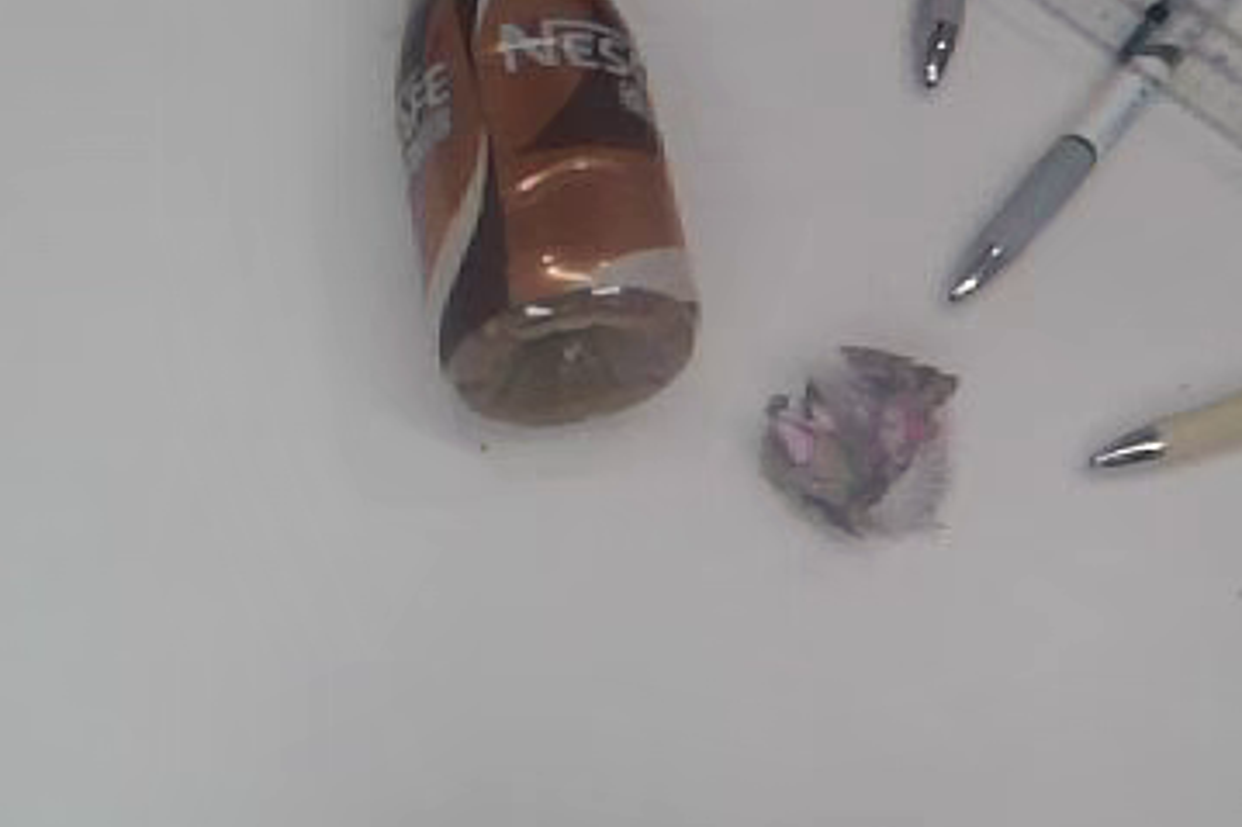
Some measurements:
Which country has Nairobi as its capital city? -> Nairobi is the capital of Kenya.
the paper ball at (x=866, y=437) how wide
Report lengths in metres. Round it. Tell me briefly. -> 0.04 m, roughly.
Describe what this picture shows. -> A brown Nescafé bottle lies on a pale surface near a crumpled pinkish-grey ball and several pens with metallic tips.
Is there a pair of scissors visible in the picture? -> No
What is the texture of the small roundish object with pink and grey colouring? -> Crumpled and wrinkled
